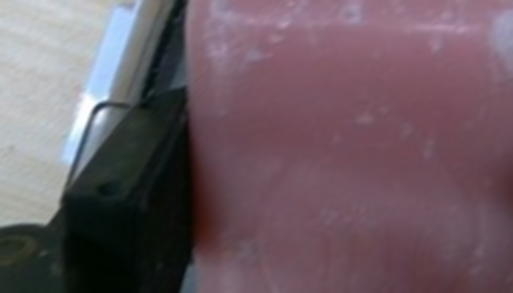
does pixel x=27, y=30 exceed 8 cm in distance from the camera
Yes
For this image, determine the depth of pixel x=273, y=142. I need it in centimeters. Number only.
8.2
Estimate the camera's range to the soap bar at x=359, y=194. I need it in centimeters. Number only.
8.2
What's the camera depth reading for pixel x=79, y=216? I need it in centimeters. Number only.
7.1
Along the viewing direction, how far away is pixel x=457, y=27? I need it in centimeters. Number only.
7.6
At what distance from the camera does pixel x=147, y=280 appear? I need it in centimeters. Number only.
7.3
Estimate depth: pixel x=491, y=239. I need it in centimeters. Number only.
8.2
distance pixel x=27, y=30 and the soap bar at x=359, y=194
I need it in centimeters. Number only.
12.3
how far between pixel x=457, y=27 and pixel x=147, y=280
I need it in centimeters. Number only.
4.8
